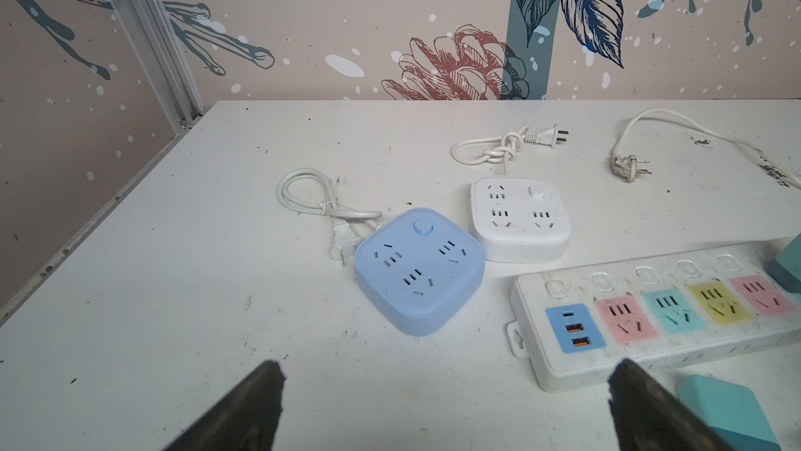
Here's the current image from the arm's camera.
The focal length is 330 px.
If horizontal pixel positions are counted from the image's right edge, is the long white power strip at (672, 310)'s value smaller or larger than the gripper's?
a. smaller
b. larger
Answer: a. smaller
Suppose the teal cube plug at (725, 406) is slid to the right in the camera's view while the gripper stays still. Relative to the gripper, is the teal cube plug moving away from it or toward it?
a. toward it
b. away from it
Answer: b. away from it
